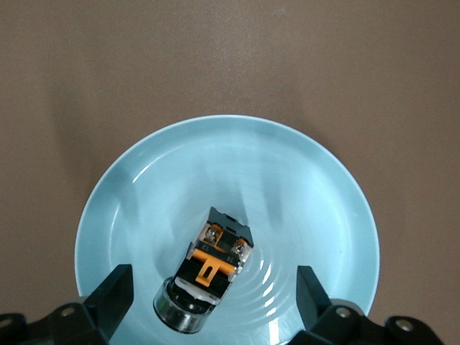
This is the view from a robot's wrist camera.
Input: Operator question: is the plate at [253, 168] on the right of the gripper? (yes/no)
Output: yes
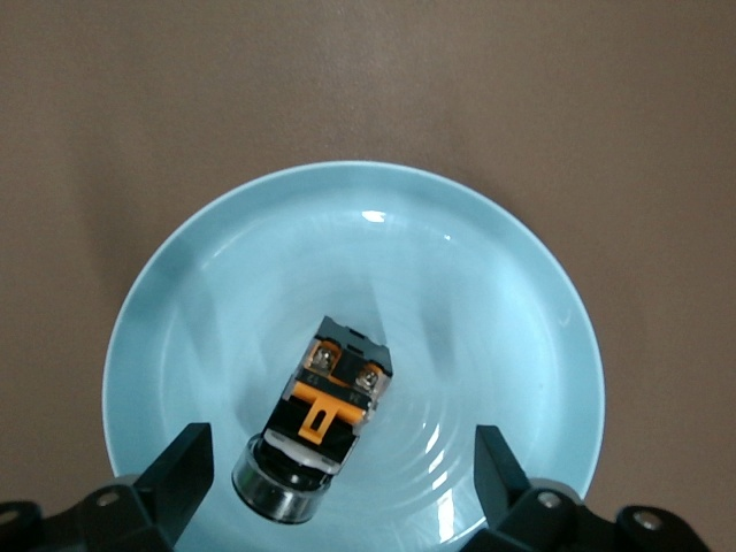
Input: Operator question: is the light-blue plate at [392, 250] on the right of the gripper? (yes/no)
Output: yes
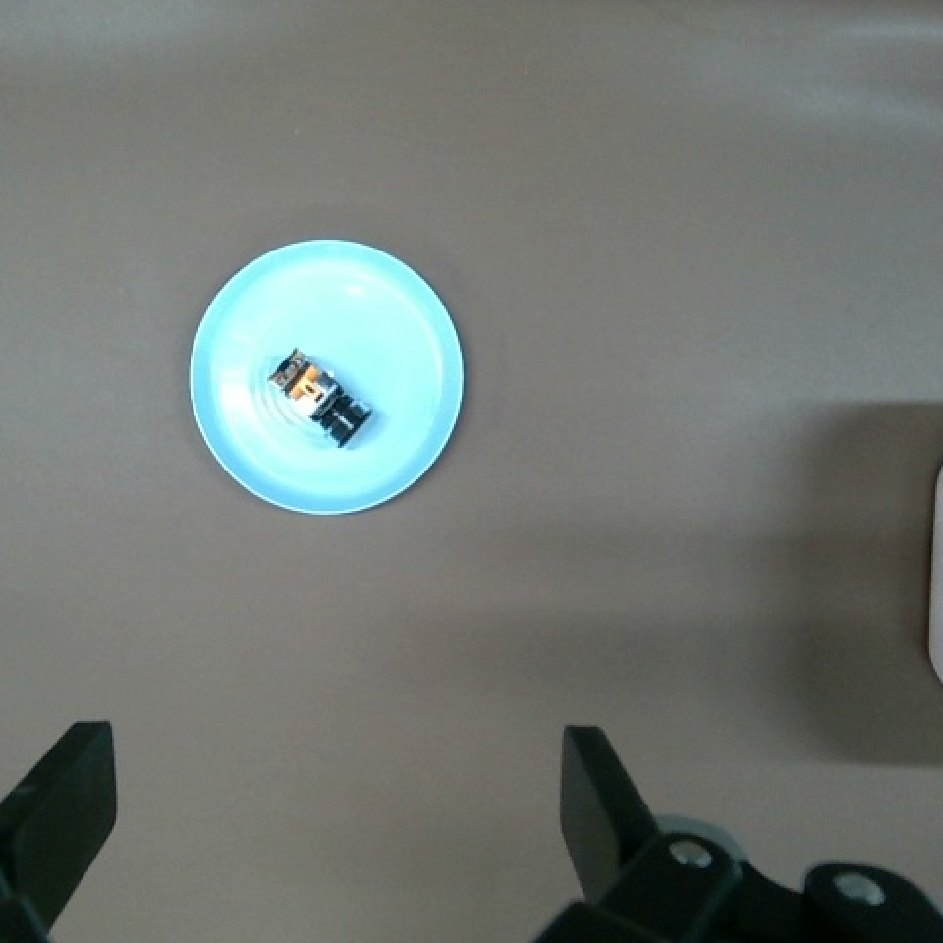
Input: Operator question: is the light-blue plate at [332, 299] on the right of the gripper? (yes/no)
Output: no
